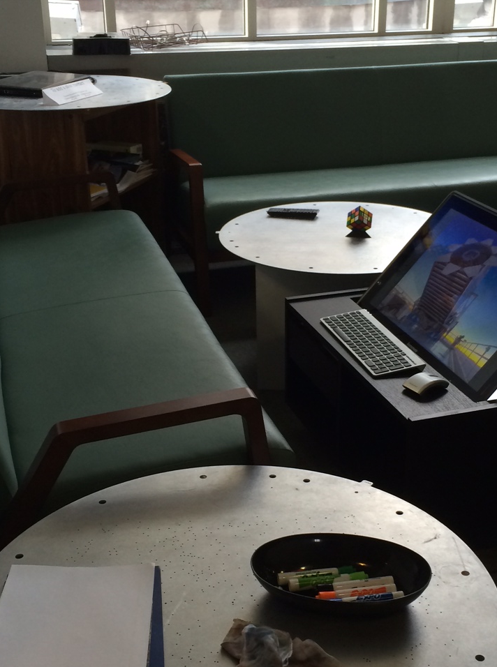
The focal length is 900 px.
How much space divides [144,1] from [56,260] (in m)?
2.01

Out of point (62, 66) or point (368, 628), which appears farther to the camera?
point (62, 66)

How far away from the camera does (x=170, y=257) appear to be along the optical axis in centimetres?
417

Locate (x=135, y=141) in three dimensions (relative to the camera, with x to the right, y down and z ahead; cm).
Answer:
(-49, -83, 392)

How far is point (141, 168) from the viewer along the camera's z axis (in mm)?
3795

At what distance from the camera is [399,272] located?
7.26 feet

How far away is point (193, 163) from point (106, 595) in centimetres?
252

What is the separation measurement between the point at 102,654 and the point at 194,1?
12.5ft

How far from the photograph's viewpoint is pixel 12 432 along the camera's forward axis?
1877 millimetres

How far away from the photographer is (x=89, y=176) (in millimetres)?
3307

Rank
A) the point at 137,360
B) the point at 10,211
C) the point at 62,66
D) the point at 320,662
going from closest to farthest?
the point at 320,662 → the point at 137,360 → the point at 10,211 → the point at 62,66

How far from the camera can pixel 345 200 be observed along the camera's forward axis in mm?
3584

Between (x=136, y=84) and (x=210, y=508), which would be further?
(x=136, y=84)

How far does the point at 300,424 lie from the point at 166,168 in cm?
166

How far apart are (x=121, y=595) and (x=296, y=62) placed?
355cm

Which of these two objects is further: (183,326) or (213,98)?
(213,98)

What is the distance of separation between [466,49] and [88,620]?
13.0ft

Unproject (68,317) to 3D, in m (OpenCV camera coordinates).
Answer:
(-0.48, -0.04, 2.41)

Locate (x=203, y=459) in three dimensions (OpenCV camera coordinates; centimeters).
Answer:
(-9, 25, 175)

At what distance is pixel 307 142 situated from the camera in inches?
162

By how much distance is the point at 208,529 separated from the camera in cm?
141

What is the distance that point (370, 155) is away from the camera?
13.8ft

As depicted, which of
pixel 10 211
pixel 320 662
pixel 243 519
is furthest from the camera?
pixel 10 211
